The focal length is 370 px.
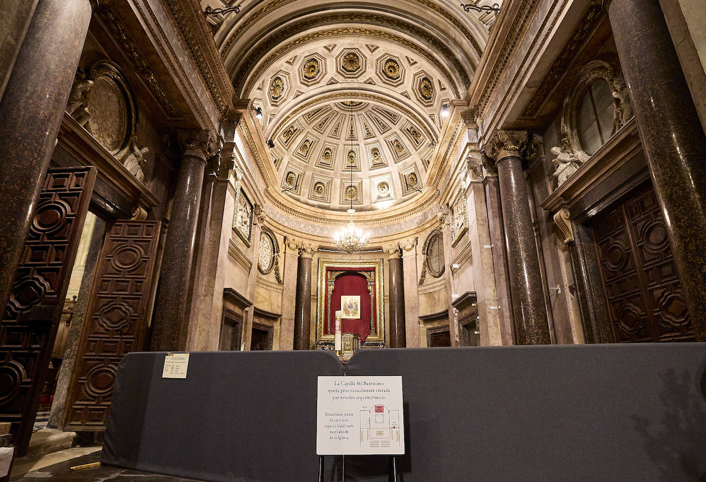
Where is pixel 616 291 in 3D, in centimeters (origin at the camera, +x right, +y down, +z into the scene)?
(368, 71, 503)

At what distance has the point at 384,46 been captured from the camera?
33.3 feet

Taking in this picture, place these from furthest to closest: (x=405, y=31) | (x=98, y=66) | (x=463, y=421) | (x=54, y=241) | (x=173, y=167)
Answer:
(x=405, y=31) → (x=173, y=167) → (x=98, y=66) → (x=54, y=241) → (x=463, y=421)

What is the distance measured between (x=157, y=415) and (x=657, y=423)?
10.9 ft

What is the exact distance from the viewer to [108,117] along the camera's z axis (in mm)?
5535

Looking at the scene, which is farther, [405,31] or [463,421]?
[405,31]

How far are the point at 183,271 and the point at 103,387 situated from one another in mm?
1946

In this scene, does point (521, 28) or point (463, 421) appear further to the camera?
point (521, 28)

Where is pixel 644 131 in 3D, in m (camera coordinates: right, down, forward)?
(2.56, -0.96, 3.17)

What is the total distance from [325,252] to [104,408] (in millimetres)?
10014

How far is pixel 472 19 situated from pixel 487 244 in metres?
4.77

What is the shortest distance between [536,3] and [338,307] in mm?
10858

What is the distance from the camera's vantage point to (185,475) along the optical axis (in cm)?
268

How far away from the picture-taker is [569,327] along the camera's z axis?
18.2 feet

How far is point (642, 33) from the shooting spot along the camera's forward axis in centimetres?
336

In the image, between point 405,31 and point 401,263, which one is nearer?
point 405,31

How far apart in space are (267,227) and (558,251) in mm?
8841

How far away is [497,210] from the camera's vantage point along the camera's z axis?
710cm

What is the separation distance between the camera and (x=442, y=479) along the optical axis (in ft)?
6.80

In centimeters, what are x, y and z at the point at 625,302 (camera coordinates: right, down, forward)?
(367, 83, 483)

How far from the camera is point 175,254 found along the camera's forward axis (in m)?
6.11

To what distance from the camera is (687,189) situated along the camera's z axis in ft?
9.24

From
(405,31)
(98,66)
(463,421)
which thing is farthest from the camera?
(405,31)
